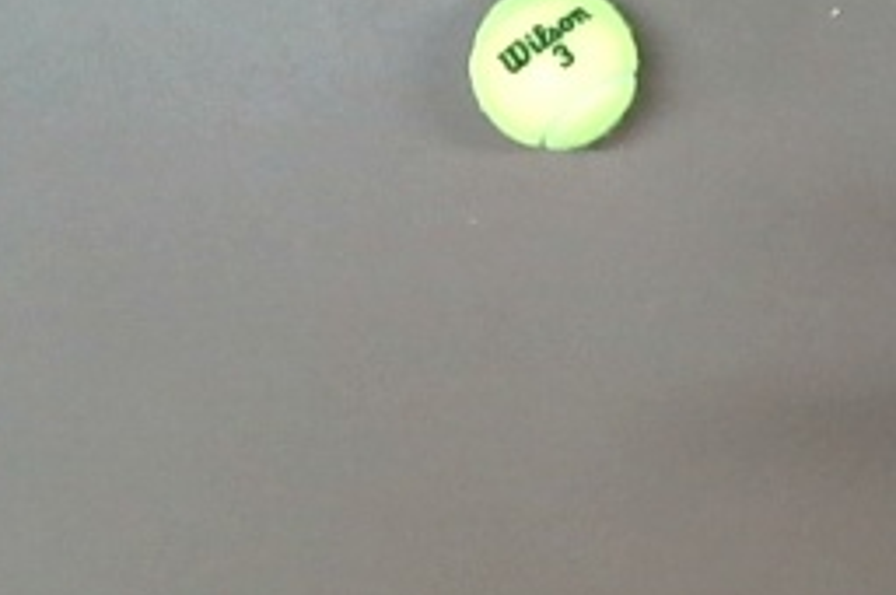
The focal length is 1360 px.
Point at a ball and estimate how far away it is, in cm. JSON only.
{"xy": [558, 54], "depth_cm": 53.5}
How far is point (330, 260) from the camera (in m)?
0.61
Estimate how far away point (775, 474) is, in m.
0.63
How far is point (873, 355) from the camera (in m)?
0.62
